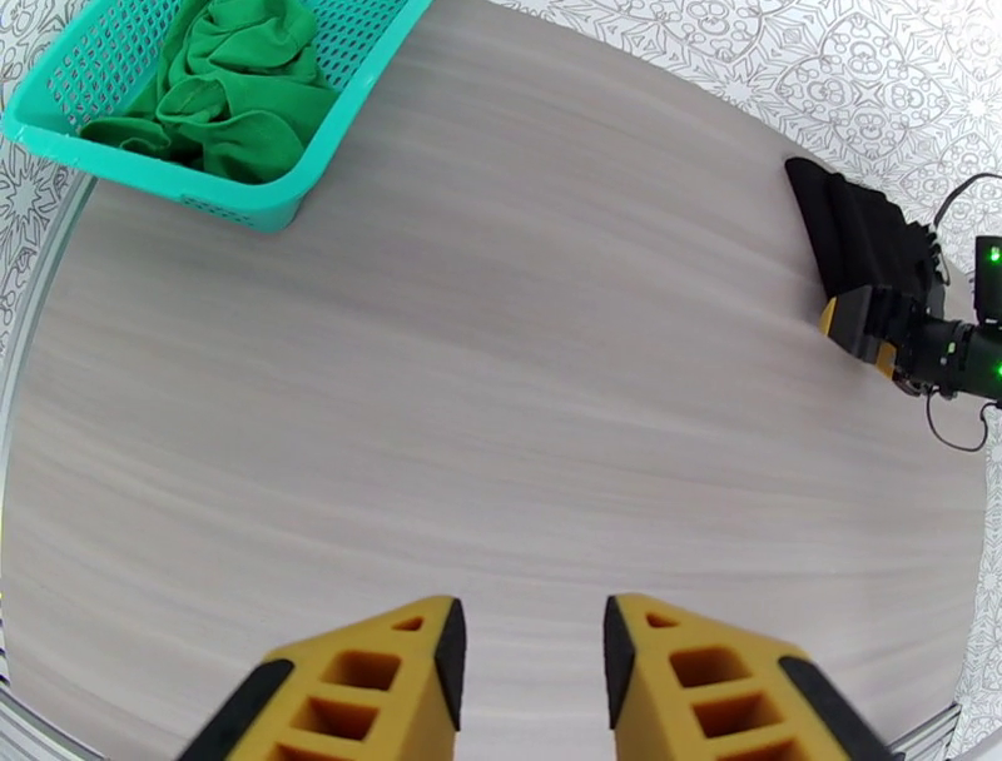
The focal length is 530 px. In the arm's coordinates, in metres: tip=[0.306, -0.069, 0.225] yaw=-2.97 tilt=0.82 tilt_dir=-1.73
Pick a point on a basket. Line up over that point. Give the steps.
Basket: at (188, 188)
Spot straight below the gripper: (396, 556)
Error right in the image ≈ -0.127 m
Error up in the image ≈ 0.160 m
Image right, in the arm's axes = (cos(yaw), sin(yaw)) = (cos(-2.97), sin(-2.97)) = (-0.985, -0.171)
Image up, in the arm's axes = (-sin(yaw), cos(yaw)) = (0.171, -0.985)
Move = error right × image right + error up × image up = -0.127 × (-0.985, -0.171) + 0.160 × (0.171, -0.985) = (0.152, -0.136) m
New position = tip + move = (0.306, -0.069) + (0.152, -0.136) = (0.458, -0.205) m
Distance to move = √(0.152² + (-0.136)²) = 0.204 m
Lined up before moving (within 0.02 m)? 0.204 ≥ 0.02, so no
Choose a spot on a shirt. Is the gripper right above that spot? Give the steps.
Shirt: at (233, 86)
Spot straight below the gripper: (396, 556)
Error right in the image ≈ -0.136 m
Error up in the image ≈ 0.256 m
Image right, in the arm's axes = (cos(yaw), sin(yaw)) = (cos(-2.97), sin(-2.97)) = (-0.985, -0.171)
Image up, in the arm's axes = (-sin(yaw), cos(yaw)) = (0.171, -0.985)
Move = error right × image right + error up × image up = -0.136 × (-0.985, -0.171) + 0.256 × (0.171, -0.985) = (0.178, -0.229) m
New position = tip + move = (0.306, -0.069) + (0.178, -0.229) = (0.484, -0.298) m
Distance to move = √(0.178² + (-0.229)²) = 0.290 m
Lined up (within 0.02 m)? 0.290 ≥ 0.02, so no
